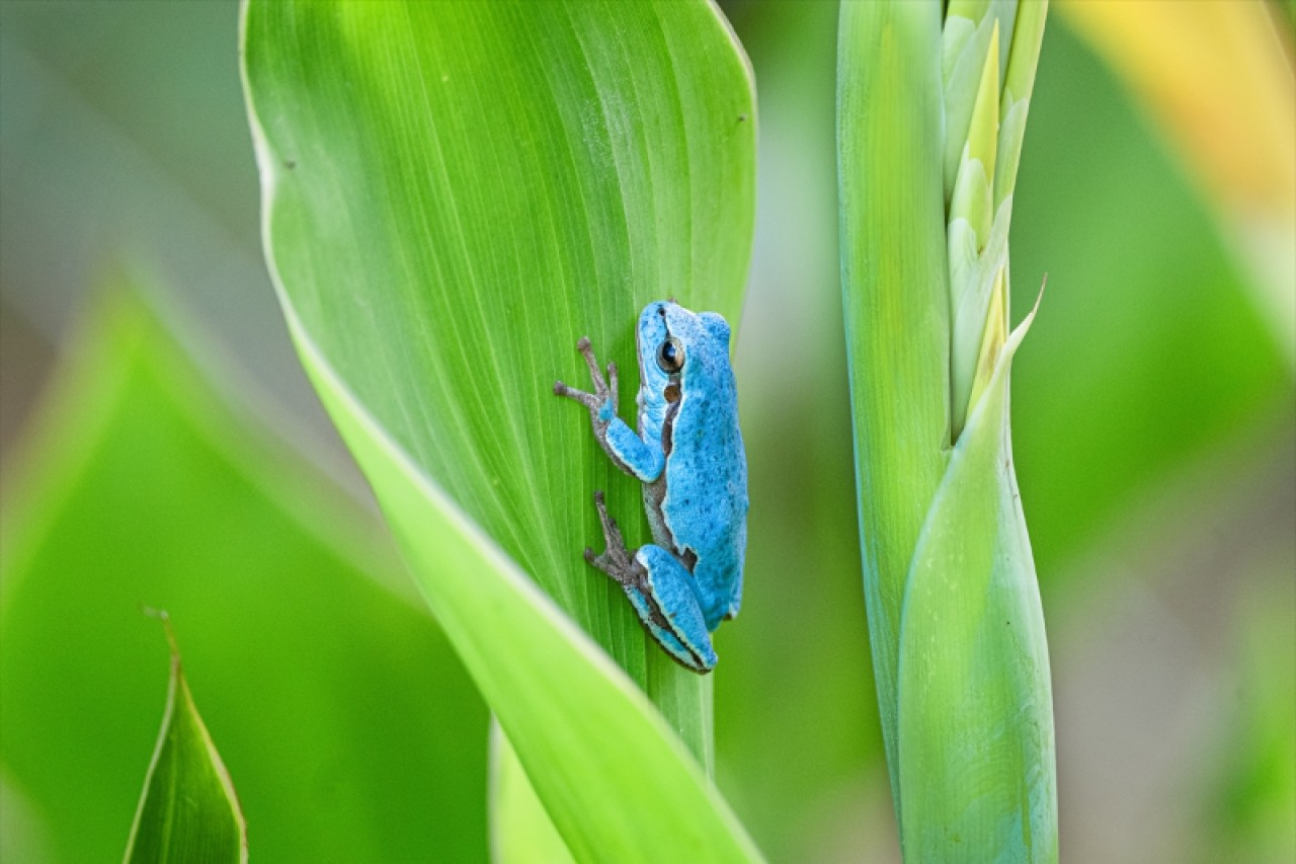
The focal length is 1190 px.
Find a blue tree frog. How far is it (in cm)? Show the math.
Location: (675, 477)
Opposite edges: (665, 301), (689, 666)
Size in the image = sqrt((689 - 665)**2 + (666 - 301)**2) = 366 px
Physical size ~ 3.8 cm
Distance from the camera = focal length * physical size / size in the image = 1190 * 3.8 / 366 = 12.4 cm
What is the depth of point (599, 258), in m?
0.090
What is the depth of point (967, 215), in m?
0.091
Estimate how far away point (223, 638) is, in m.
0.113
